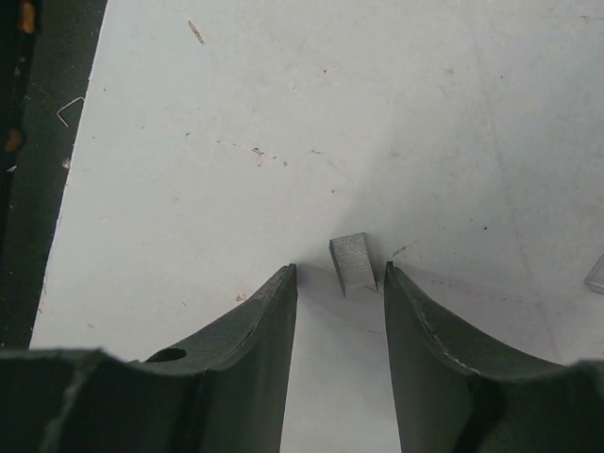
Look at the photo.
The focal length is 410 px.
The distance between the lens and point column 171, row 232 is 6.0 in.
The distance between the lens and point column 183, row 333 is 6.8 in.
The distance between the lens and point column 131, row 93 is 5.2 in.
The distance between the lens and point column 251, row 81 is 4.9 in.
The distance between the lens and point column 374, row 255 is 5.8 in.
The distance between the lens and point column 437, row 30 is 4.4 in.
